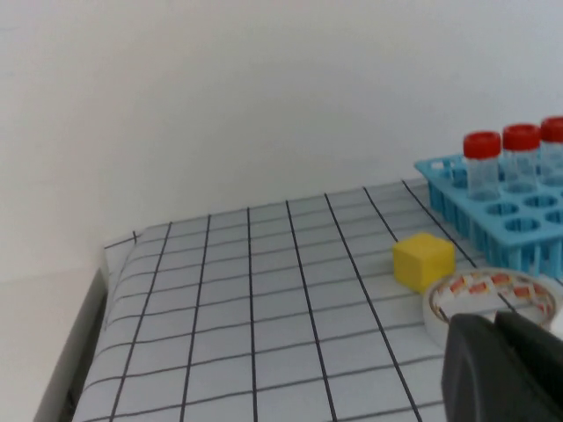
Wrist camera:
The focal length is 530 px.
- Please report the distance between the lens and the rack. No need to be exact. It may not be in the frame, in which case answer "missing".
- 20 in.
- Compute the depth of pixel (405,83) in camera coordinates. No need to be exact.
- 26 in.
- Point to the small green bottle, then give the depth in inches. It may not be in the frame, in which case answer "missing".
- missing
